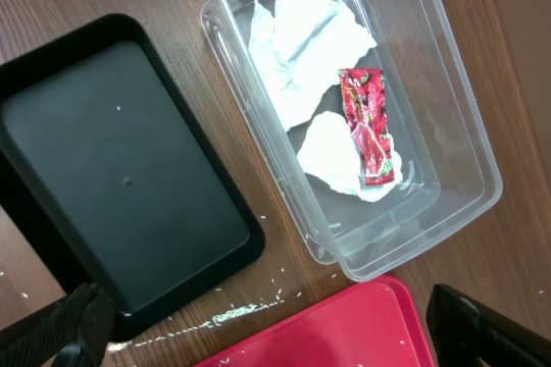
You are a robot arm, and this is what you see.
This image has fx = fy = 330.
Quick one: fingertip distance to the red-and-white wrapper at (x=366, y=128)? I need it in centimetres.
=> 31.4cm
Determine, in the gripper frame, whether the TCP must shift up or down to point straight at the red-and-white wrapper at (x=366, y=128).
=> down
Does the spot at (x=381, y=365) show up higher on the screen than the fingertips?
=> no
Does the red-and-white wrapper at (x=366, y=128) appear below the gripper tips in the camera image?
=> no
